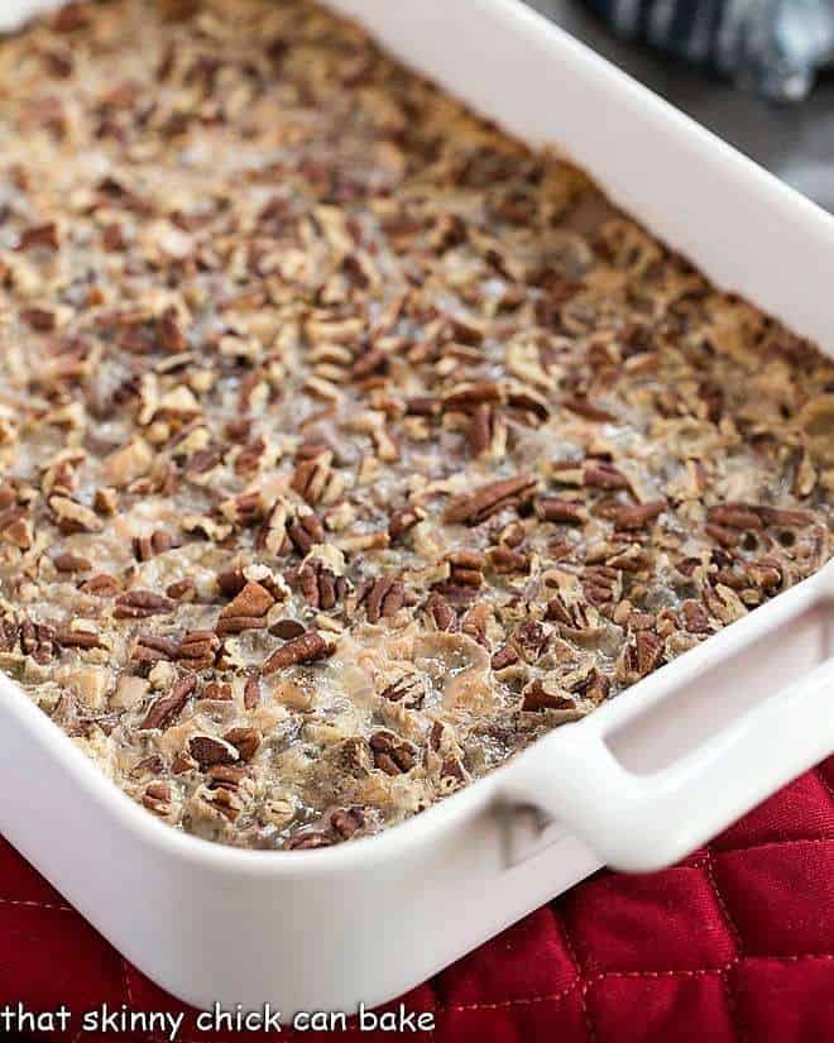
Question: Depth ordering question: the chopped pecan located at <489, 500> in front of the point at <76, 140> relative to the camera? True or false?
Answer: True.

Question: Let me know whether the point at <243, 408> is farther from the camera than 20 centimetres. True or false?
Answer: True.

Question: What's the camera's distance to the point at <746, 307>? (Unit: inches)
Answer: Approximately 24.7 inches.

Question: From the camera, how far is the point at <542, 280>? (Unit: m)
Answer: Approximately 0.645 metres.

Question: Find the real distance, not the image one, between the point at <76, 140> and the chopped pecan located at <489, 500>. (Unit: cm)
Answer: Approximately 17.0 centimetres.

